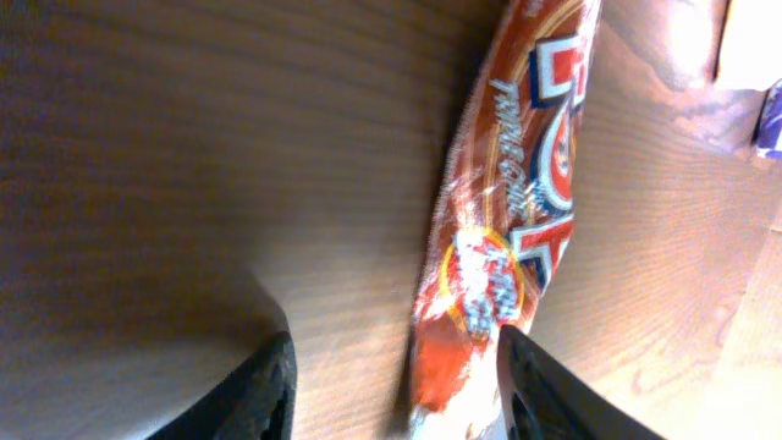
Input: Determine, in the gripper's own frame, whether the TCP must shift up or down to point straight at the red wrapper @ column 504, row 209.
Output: up
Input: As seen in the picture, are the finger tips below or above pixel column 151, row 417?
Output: above
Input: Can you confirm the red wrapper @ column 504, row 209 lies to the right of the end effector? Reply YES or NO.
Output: YES
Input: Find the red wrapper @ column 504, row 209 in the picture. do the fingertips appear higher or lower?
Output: lower
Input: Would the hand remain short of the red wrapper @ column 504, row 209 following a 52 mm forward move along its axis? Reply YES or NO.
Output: NO
